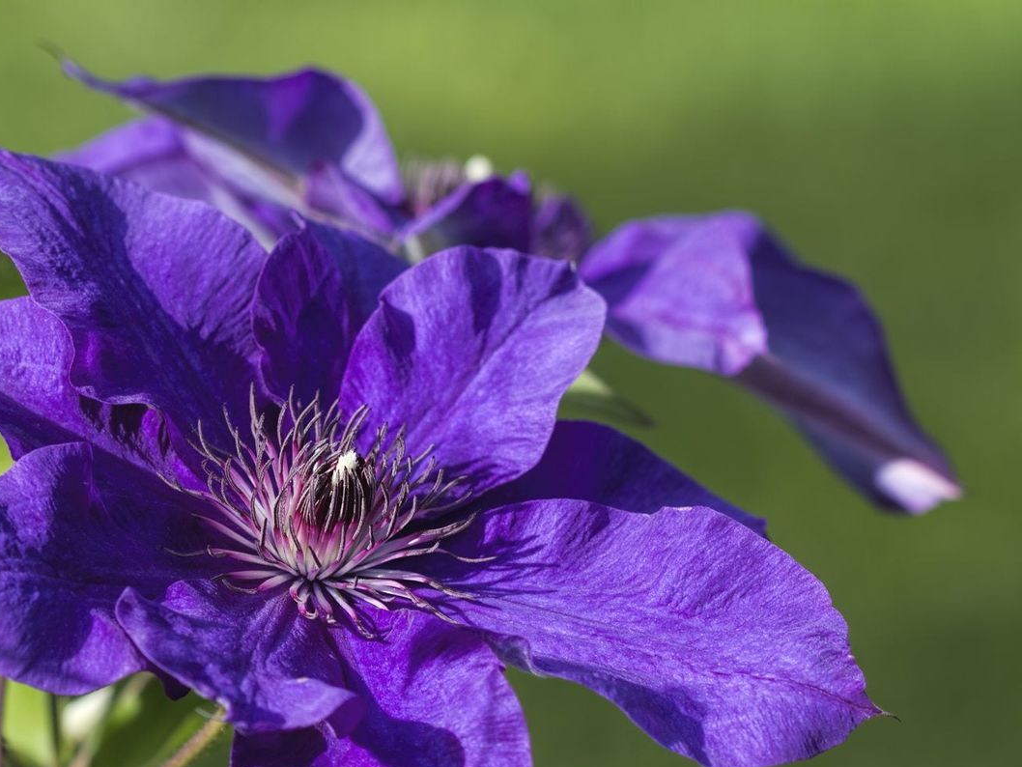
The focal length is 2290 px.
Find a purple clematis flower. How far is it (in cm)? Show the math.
Pixel: (634, 270)
Edges: (70, 71), (952, 478)
Apparent size = √((952 - 70)² + (478 - 71)²) = 971 px
True size ≈ 16.1 cm
Distance = focal length · true size / apparent size = 2290 · 16.1 / 971 = 38.0 cm
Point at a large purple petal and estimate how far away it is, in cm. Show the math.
Pixel: (667, 623)
Edges: (460, 538), (875, 712)
Apparent size = √((875 - 460)² + (712 - 538)²) = 450 px
True size ≈ 5.6 cm
Distance = focal length · true size / apparent size = 2290 · 5.6 / 450 = 28.5 cm
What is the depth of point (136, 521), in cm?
28.9
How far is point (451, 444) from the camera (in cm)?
31.3
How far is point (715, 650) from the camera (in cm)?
28.2
